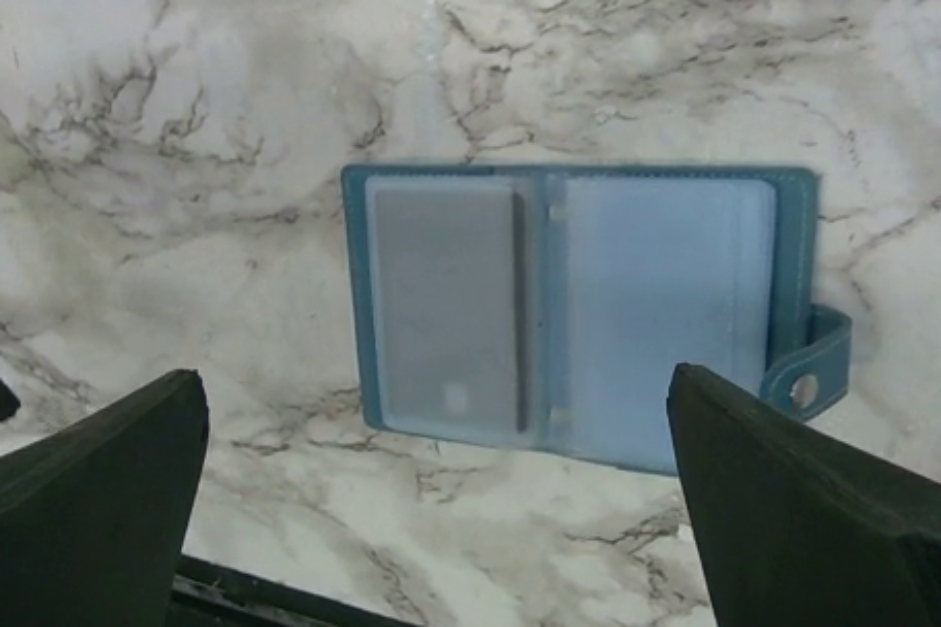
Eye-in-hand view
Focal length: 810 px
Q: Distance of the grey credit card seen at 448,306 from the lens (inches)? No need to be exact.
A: 11 in
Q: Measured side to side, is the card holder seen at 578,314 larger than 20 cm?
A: no
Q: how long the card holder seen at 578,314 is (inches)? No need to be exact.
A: 7 in
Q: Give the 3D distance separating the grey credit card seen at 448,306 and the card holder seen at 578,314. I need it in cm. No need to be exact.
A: 5 cm
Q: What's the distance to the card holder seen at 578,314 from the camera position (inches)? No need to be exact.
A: 10 in
